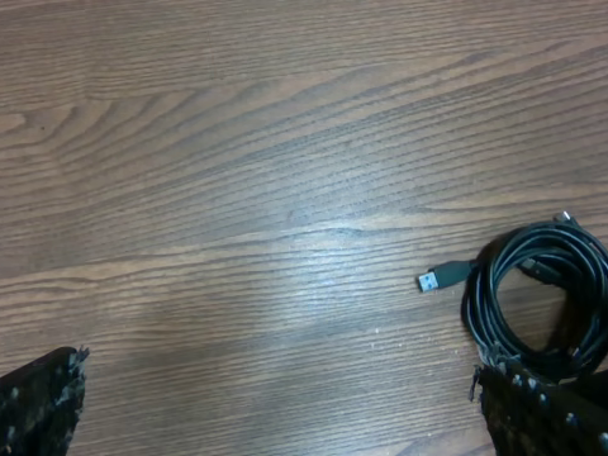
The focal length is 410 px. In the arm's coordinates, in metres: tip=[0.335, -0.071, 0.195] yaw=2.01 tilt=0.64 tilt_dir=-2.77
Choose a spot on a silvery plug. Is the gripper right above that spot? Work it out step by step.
Silvery plug: pixel (430, 279)
Going straight down, the gripper lands at: (271, 327)
Gap right in the picture ≈ 0.115 m
Gap up in the picture ≈ 0.035 m
Picture right, in the arm's axes = (cos(yaw), sin(yaw)) = (cos(2.01), sin(2.01)) = (-0.425, 0.905)
Picture up, in the arm's axes = (-sin(yaw), cos(yaw)) = (-0.905, -0.425)
Move = gap right × picture right + gap up × picture up = 0.115 × (-0.425, 0.905) + 0.035 × (-0.905, -0.425) = (-0.081, 0.089) m
Target = tip + move = (0.335, -0.071) + (-0.081, 0.089) = (0.254, 0.018) m
Length of the move = √((-0.081)² + 0.089²) = 0.120 m
Lined up (within 0.02 m)? 0.120 ≥ 0.02, so no
